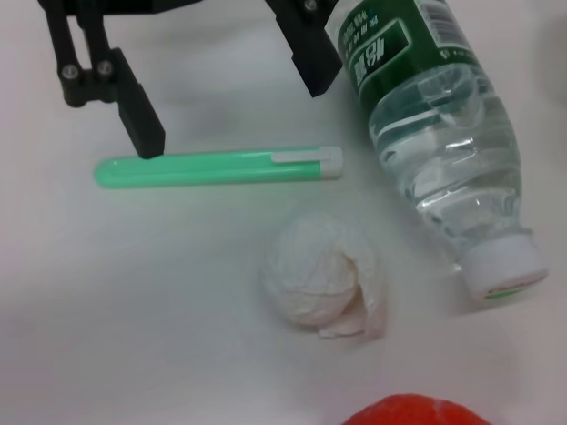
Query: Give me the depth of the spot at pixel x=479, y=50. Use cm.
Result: 32.5
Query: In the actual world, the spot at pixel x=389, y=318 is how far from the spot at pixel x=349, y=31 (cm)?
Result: 14.2
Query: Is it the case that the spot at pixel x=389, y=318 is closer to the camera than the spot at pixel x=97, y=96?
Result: No.
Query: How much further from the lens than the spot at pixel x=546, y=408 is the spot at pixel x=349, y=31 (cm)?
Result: 4.2
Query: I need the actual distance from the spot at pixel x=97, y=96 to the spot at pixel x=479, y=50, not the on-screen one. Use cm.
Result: 23.2
